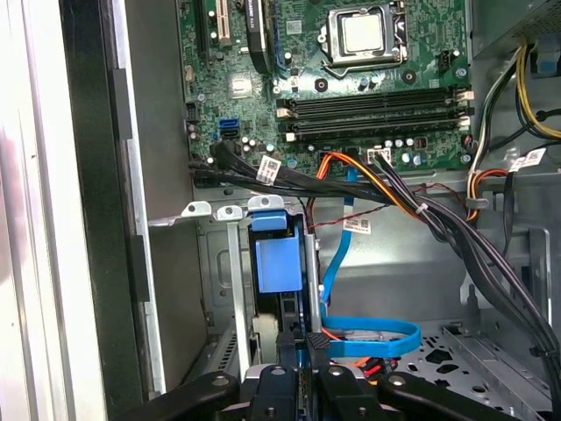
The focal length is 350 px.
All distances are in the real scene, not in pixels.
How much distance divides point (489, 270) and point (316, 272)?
110mm

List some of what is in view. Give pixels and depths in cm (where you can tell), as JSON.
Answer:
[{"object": "motherboard", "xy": [334, 78], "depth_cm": 29.9}, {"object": "blue cable", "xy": [372, 349]}, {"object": "disk", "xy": [278, 264], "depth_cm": 17.0}]

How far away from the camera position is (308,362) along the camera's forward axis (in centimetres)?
13.8

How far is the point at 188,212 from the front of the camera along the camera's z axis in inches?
6.66

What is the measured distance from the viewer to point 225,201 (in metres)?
0.321

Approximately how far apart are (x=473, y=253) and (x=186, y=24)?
293 mm

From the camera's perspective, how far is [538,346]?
0.633 feet

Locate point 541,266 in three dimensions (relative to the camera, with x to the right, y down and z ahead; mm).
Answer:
(217, 42, 284)

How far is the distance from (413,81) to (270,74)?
0.403 ft

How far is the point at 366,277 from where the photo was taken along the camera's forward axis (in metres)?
0.328

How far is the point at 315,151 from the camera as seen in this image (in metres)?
0.302

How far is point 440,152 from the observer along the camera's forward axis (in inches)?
11.79

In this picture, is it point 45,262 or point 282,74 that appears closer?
point 282,74

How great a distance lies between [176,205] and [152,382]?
0.445ft

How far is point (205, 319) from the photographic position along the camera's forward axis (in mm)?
321

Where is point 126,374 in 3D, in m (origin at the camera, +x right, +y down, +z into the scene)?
(-0.071, 0.074, 0.160)

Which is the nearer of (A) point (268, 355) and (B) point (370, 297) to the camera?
(A) point (268, 355)
